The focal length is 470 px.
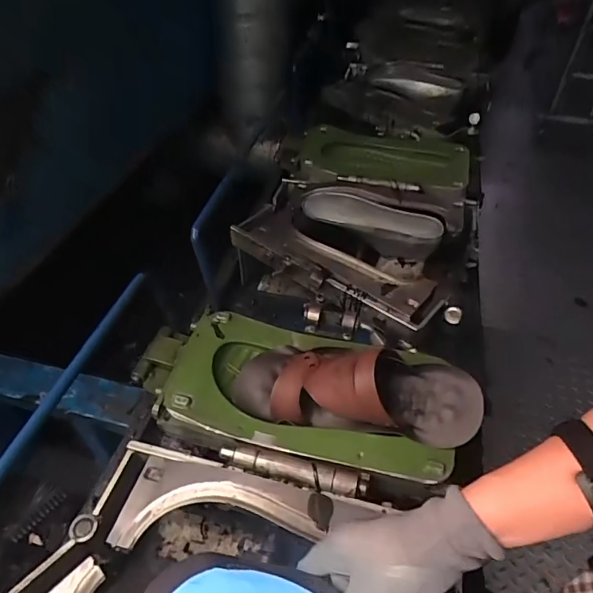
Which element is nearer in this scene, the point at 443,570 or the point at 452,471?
the point at 443,570

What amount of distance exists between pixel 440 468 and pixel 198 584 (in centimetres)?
27.0

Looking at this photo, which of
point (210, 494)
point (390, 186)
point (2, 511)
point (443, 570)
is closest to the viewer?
point (443, 570)

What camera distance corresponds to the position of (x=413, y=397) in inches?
21.84

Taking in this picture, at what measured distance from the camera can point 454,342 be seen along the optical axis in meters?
0.95

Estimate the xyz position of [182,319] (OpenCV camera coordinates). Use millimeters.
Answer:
(-443, 88, 1817)

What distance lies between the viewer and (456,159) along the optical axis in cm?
106.3

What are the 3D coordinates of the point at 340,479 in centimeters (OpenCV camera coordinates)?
(4.7, 19.4, 49.8)

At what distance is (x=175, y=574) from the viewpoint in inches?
16.79

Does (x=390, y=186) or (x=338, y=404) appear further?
(x=390, y=186)

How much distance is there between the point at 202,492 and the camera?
49.3cm

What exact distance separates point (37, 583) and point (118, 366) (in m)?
1.39

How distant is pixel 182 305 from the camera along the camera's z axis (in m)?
1.82

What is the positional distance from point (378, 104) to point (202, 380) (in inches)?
40.64

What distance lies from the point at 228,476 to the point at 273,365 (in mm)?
154

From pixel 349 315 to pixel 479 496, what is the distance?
33.7cm

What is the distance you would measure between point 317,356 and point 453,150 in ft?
2.30

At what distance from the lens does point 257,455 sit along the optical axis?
0.52m

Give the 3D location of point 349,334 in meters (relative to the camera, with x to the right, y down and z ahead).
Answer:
(0.073, 0.052, 0.647)

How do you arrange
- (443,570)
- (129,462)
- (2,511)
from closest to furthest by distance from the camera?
1. (443,570)
2. (129,462)
3. (2,511)

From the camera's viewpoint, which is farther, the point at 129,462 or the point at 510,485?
the point at 129,462

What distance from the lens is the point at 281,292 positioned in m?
0.95

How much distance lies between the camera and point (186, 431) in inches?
22.46
